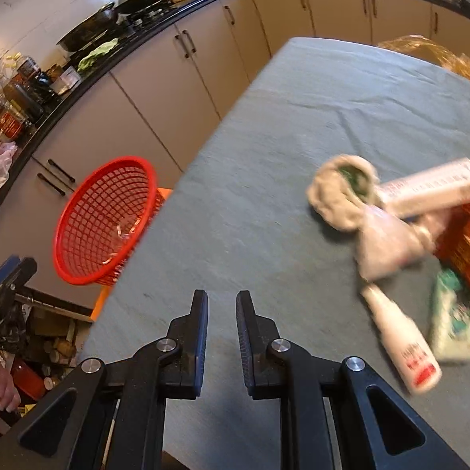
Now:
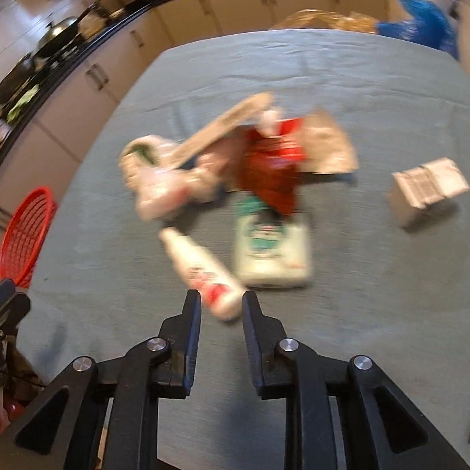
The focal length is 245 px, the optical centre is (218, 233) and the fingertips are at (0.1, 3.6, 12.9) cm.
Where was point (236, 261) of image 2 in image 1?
[434, 338]
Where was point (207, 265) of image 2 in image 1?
[419, 342]
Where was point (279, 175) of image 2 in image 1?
out of view
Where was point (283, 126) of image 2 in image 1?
out of view
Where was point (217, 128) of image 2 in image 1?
[455, 194]
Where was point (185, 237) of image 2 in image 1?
[394, 303]
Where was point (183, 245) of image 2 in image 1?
[396, 314]
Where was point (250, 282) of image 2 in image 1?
[442, 359]
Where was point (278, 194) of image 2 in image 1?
out of view
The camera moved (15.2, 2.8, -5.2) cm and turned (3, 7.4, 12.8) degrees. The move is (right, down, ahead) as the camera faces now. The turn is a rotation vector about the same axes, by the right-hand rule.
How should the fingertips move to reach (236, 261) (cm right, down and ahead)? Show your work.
Match in image 1: (434, 338)
Lens distortion: too large to triangulate
Depth by eye ~ 18.8 cm
Right of the camera = (x - centre x) * depth / focal length = (236 - 218) * 18.8 / 245 = 1.4 cm
Down from the camera = (y - centre y) * depth / focal length = (261 - 233) * 18.8 / 245 = 2.1 cm
From the fingertips = (right, down, depth) - fingertips = (1.4, 2.1, 18.8) - (0.1, 3.6, 12.9) = (1.3, -1.5, 5.9) cm
Between the fingers? no
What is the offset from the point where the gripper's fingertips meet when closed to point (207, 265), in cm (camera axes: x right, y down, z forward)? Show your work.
Match in image 1: (419, 342)
Lens distortion: too large to triangulate
Depth by eye ~ 18.3 cm
Right of the camera = (x - centre x) * depth / focal length = (207 - 218) * 18.3 / 245 = -0.8 cm
Down from the camera = (y - centre y) * depth / focal length = (265 - 233) * 18.3 / 245 = 2.4 cm
From the fingertips = (right, down, depth) - fingertips = (-0.8, 2.4, 18.3) - (0.1, 3.6, 12.9) = (-0.9, -1.2, 5.4) cm
Between the fingers? no
